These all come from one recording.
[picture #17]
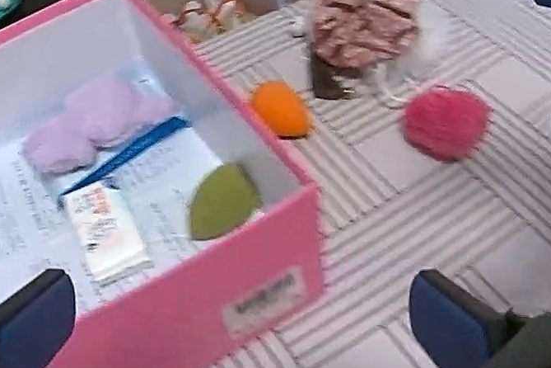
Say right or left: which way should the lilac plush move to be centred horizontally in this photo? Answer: right
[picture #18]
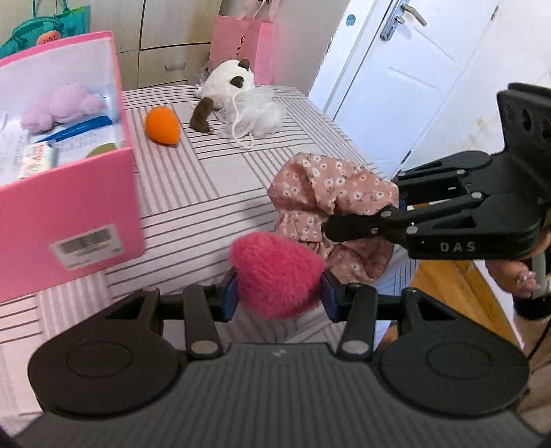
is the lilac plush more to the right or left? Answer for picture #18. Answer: left
